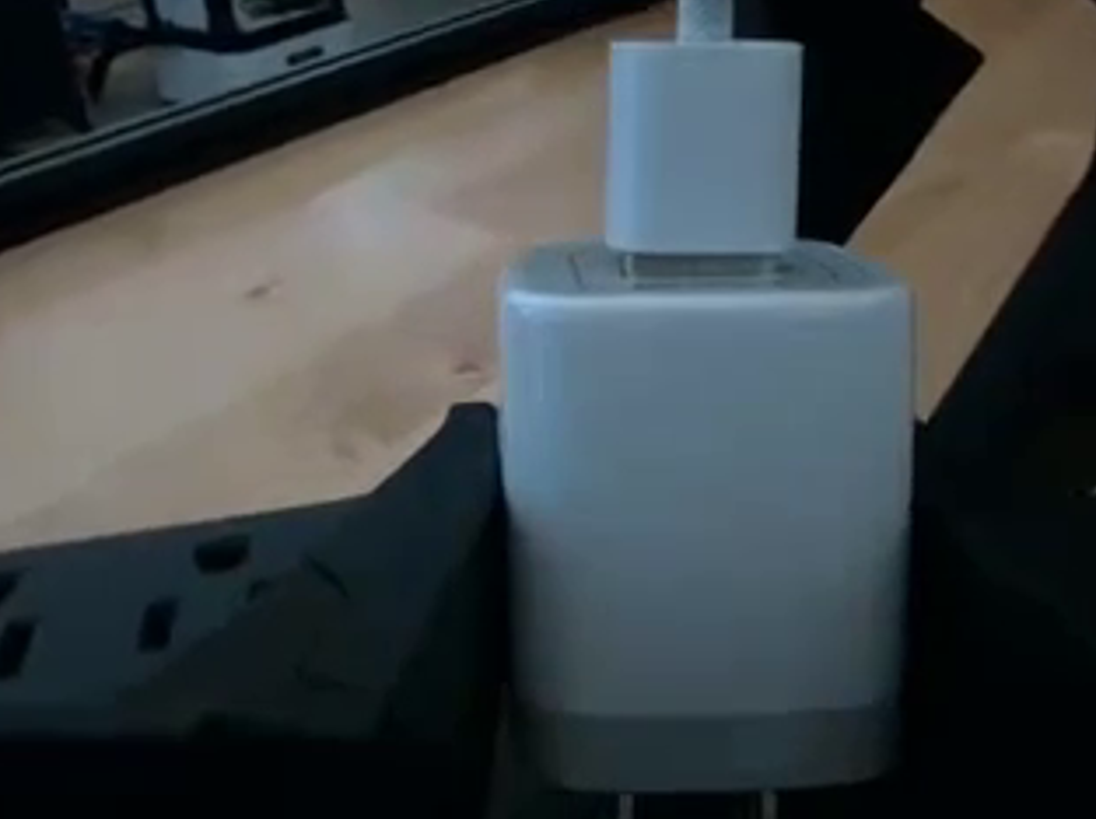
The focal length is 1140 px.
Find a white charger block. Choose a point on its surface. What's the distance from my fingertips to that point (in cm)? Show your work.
Where the fingertips would meet: pixel (677, 457), depth ≈ 11.0 cm
White charger block: pixel (698, 190), depth ≈ 8.8 cm
Forward = object depth - fingertip depth = 8.8 - 11.0 = -2.2 cm
Right of the fingertips ≈ 0.0 cm
Down from the fingertips ≈ -2.4 cm
Total distance = sqrt(forward^2 + right^2 + down^2) = sqrt((-2.2)^2 + 0.0^2 + (-2.4)^2) = 3.3 cm
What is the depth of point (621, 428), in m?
0.083
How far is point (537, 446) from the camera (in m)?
0.084
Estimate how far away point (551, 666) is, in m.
0.085
